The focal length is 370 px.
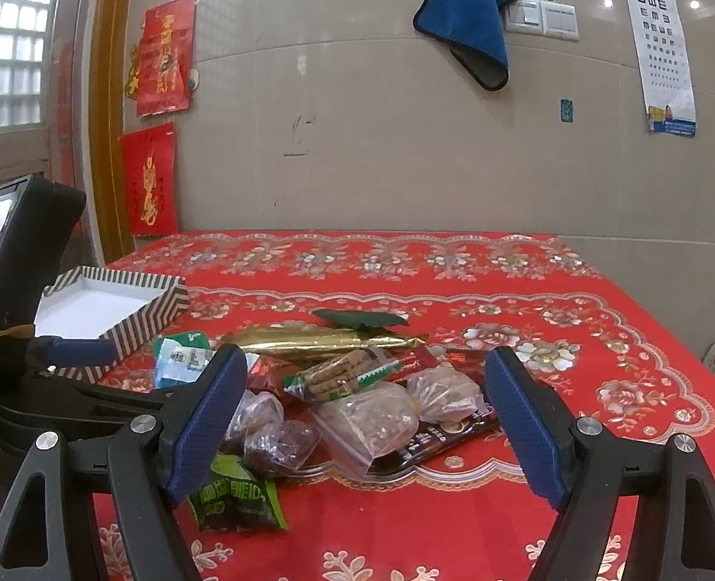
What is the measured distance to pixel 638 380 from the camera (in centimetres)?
24.7

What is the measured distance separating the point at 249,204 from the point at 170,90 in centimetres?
33.4

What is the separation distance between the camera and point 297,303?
1.405 ft

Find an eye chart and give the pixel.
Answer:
[660, 30]

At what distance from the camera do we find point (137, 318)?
0.315 m

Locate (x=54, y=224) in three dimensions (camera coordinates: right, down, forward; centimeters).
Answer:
(-11.2, -2.1, 10.0)

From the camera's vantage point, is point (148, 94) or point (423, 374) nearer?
point (423, 374)

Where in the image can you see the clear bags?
(370, 419)

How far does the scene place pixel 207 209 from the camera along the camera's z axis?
0.760 m

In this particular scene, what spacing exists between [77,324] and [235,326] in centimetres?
20.9

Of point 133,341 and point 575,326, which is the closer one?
point 133,341

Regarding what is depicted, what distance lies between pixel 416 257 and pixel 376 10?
49.5 centimetres

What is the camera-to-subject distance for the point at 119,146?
0.712 metres

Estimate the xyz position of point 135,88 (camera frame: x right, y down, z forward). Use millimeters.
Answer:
(-540, -470, 667)

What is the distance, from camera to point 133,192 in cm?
75.7

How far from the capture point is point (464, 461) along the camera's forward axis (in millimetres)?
206

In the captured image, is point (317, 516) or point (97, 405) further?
point (317, 516)

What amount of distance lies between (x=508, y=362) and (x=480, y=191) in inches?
25.30

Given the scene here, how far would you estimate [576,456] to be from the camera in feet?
0.221

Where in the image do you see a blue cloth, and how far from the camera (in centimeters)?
[475,24], 51.5 centimeters
